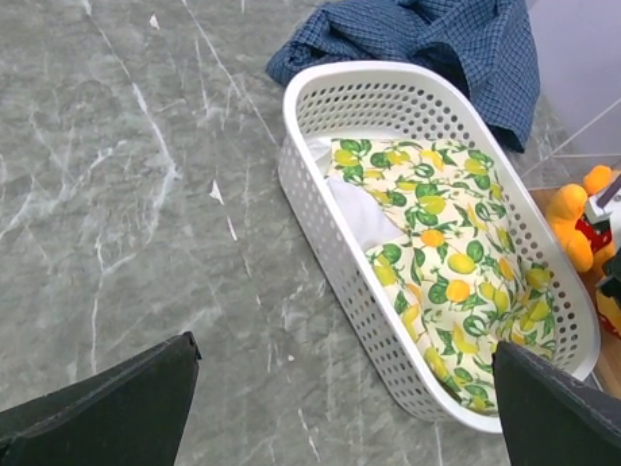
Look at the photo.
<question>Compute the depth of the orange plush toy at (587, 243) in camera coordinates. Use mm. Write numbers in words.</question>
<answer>Five hundred two millimetres.</answer>
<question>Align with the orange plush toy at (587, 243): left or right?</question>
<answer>Right.</answer>
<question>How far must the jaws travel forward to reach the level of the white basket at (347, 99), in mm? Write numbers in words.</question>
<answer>Three hundred ninety-one millimetres.</answer>
